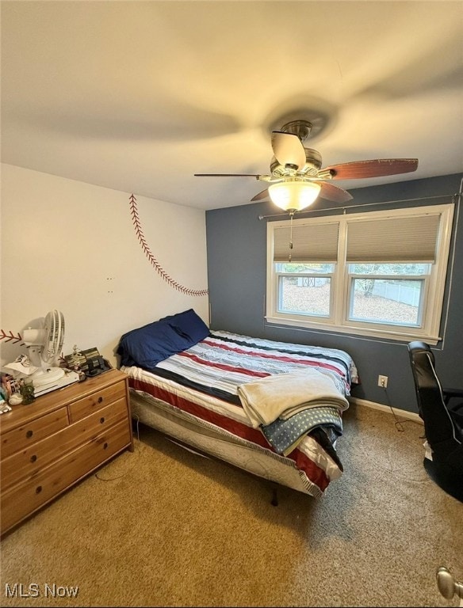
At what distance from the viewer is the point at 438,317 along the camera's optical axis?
7.21 ft

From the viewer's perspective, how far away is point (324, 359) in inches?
92.4

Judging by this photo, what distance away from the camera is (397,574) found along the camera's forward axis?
1.18 m

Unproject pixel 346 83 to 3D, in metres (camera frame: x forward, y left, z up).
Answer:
(0.98, -0.46, 0.89)

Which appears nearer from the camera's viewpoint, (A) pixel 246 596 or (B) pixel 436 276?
(A) pixel 246 596

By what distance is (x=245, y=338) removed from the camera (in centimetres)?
309

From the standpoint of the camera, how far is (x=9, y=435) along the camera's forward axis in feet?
4.41

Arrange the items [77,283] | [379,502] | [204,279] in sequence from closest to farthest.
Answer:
[379,502]
[77,283]
[204,279]

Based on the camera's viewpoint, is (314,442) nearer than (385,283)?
Yes

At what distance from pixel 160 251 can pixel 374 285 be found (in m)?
2.37

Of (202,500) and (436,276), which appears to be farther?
(436,276)

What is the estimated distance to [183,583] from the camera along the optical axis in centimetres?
116

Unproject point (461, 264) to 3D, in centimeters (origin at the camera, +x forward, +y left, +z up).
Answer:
(207, -196, 34)

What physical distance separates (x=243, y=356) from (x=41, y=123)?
2231mm

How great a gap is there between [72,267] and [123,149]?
1.12 metres

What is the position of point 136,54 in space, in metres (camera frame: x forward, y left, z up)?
(0.84, 0.33, 0.87)

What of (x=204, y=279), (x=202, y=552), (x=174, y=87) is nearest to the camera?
(x=174, y=87)

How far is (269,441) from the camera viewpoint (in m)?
1.45

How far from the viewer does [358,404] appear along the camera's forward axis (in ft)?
8.69

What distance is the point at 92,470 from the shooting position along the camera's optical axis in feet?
5.74

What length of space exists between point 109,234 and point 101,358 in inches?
45.7

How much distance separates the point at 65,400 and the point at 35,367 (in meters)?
0.36

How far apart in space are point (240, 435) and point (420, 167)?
7.88 feet
